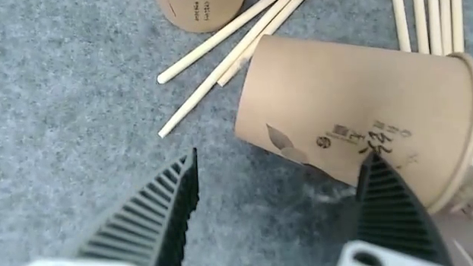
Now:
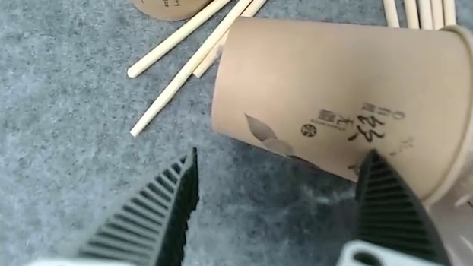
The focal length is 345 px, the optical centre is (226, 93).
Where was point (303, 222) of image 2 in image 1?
[313, 224]
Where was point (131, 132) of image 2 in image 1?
[159, 133]
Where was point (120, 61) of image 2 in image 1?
[151, 68]
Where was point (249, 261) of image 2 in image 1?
[262, 257]
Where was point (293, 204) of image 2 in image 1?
[305, 207]
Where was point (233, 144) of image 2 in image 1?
[251, 149]
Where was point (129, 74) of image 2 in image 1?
[159, 80]
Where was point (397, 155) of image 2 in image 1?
[403, 168]
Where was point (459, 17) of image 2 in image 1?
[467, 40]
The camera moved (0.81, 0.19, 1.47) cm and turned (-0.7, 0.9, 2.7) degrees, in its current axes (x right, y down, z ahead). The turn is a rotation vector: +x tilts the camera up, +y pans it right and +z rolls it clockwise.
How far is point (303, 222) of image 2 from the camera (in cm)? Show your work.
In image 1: (313, 224)
Lens distortion: small
Without the rotation = (313, 224) rotated by (0.7, -0.9, -2.7) degrees = (313, 215)
Shift in x = 313 - 303 = 10 px
Pixels from centre = 313 - 226 = 87 px
Depth = (focal length * move right - pixels from centre * move ahead) / shift = (345 * 0.81 - 87 * 1.47) / 10 = (279.45 - 127.89) / 10 = 151.56 / 10 = 15.2 cm
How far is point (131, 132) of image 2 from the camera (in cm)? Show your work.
In image 1: (159, 133)
Lens distortion: small
Without the rotation = (159, 133) rotated by (0.7, -0.9, -2.7) degrees = (155, 132)
Shift in x = 155 - 131 = 24 px
Pixels from centre = 155 - 226 = -71 px
Depth = (focal length * move right - pixels from centre * move ahead) / shift = (345 * 0.81 - (-71) * 1.47) / 24 = (279.45 - (-104.37)) / 24 = 383.82 / 24 = 16.0 cm
